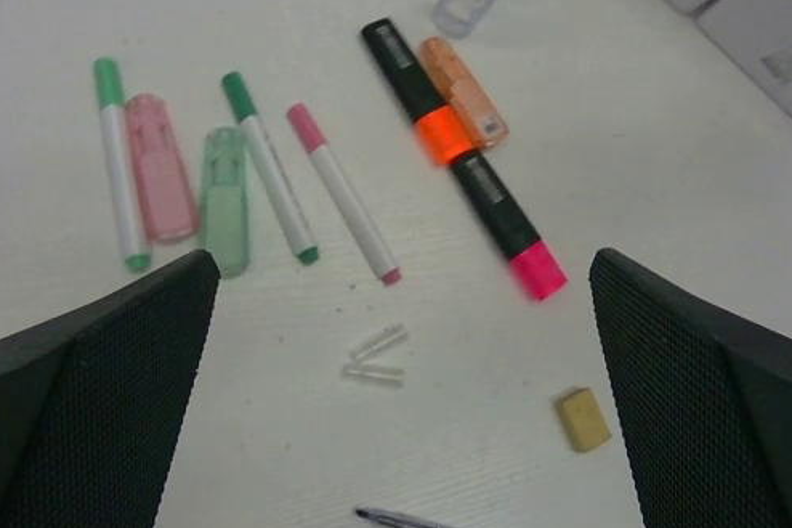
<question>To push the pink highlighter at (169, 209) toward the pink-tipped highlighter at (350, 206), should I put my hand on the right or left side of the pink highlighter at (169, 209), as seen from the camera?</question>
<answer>left</answer>
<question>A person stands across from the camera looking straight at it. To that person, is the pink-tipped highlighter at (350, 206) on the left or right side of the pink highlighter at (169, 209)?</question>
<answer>left</answer>
